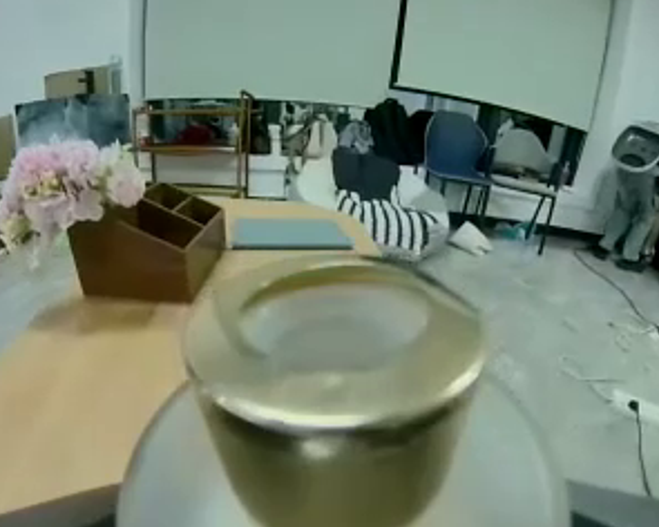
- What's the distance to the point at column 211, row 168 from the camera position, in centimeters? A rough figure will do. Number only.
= 211
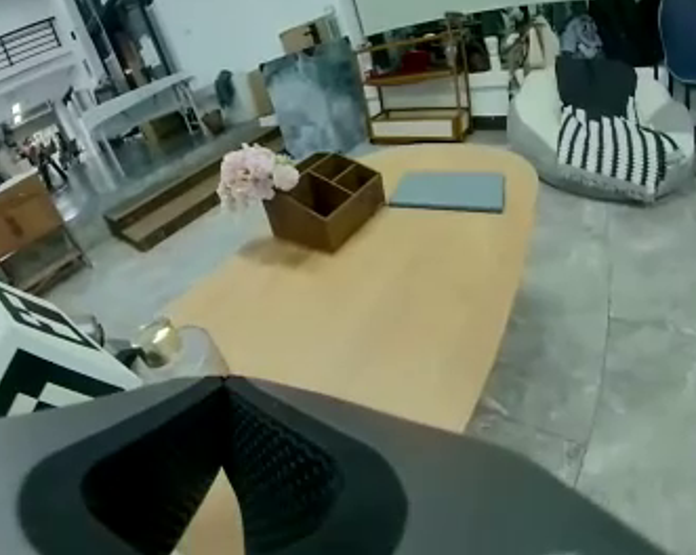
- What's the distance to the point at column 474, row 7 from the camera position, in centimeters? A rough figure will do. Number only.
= 164
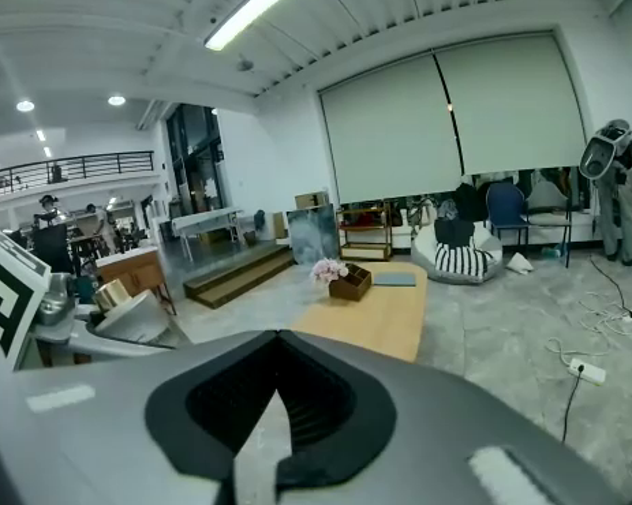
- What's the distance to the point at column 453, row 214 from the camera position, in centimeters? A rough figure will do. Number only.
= 218
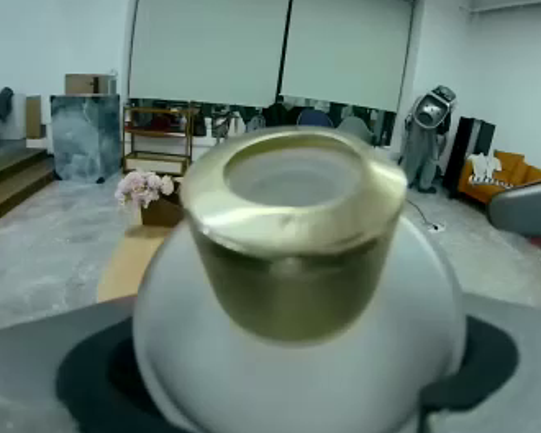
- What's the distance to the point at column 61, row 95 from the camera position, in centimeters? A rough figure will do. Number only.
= 162
